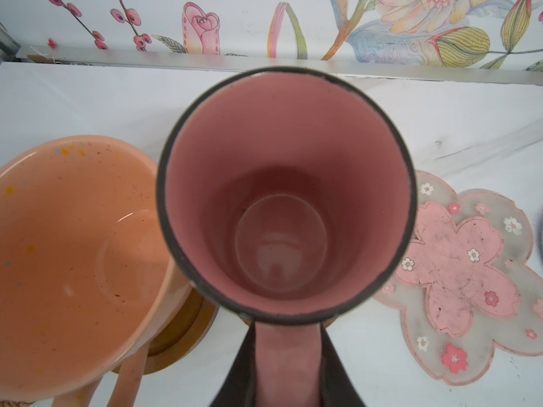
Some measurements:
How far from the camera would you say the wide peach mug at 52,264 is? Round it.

6 inches or so.

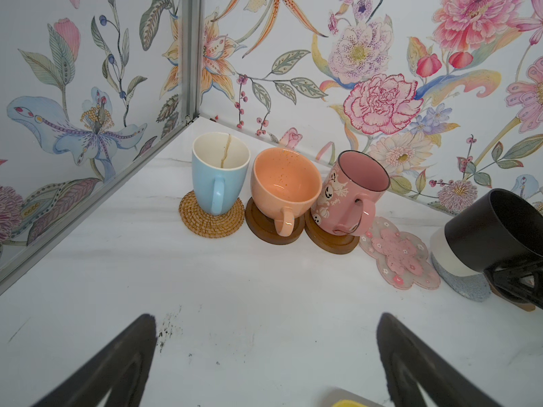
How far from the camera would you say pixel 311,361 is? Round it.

11 inches or so.

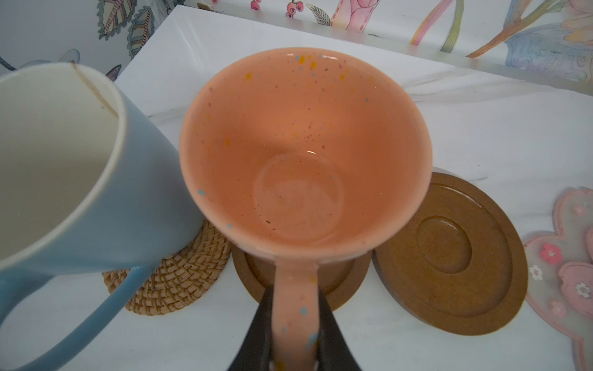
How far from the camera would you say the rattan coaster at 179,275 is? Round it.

6 inches or so.

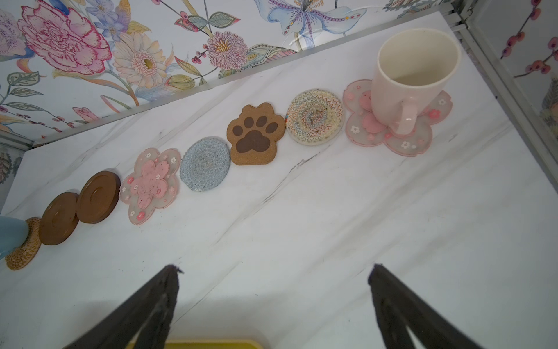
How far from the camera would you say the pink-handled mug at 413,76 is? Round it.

11 inches or so.

